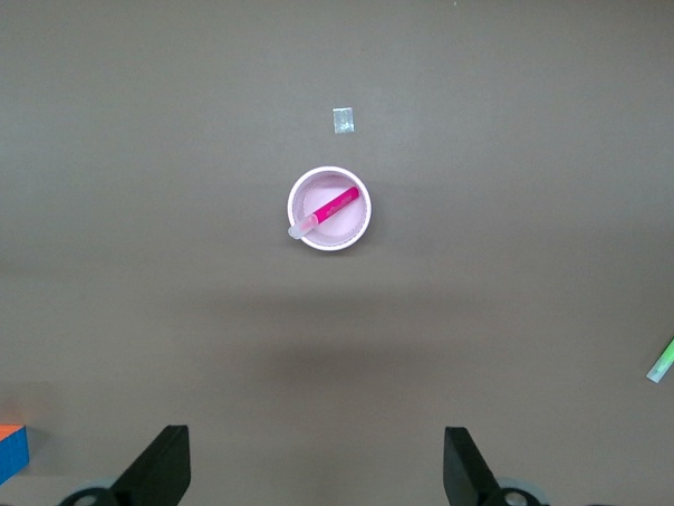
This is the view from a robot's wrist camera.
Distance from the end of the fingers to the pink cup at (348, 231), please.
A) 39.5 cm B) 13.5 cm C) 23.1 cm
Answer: A)
